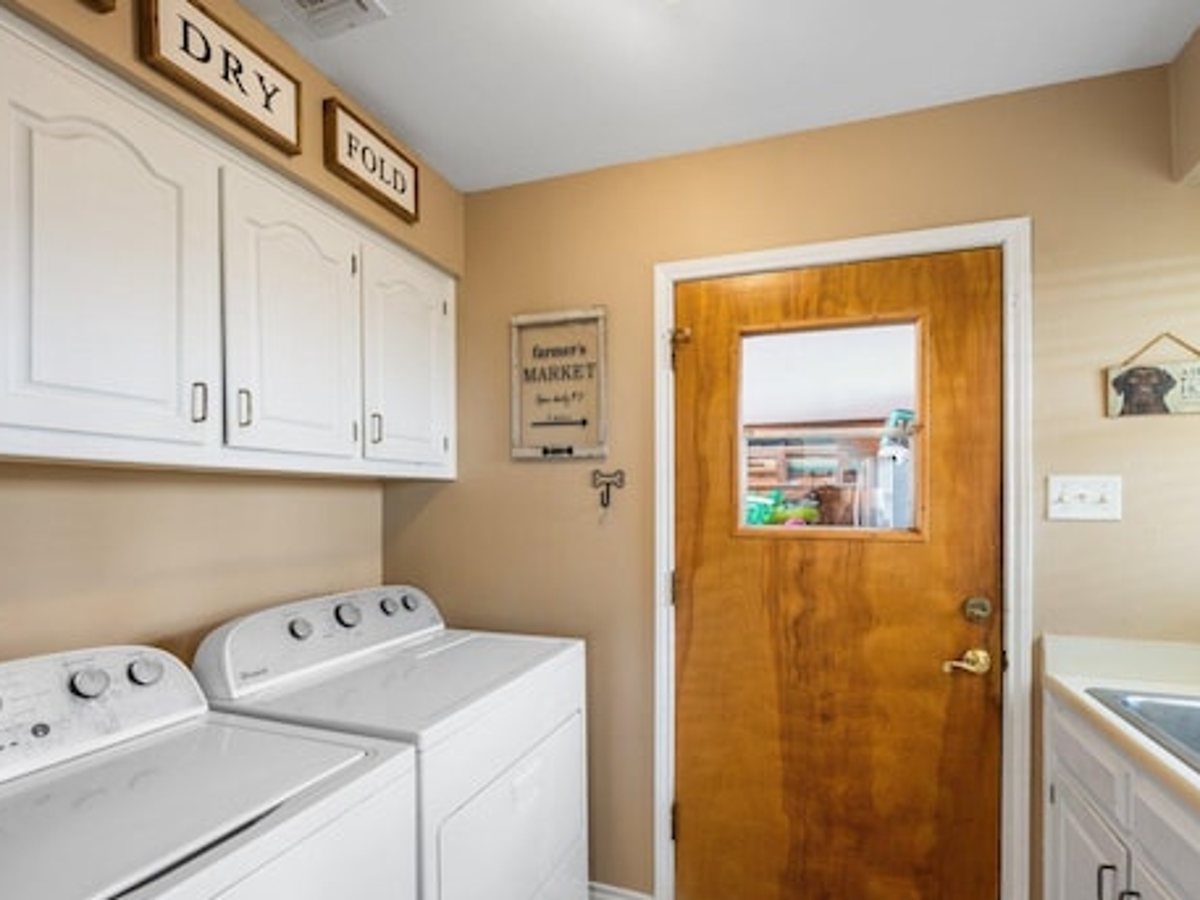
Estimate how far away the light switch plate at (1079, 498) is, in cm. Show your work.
Endpoints: (1045, 498), (1123, 498)
Real size ≈ 20.3 cm
Size in the image = 1123 − 1045 = 78 px
Focal length ≈ 590 px
Distance from the camera = focal length × real size / size in the image = 590 × 20.3 / 78 = 153.6 cm
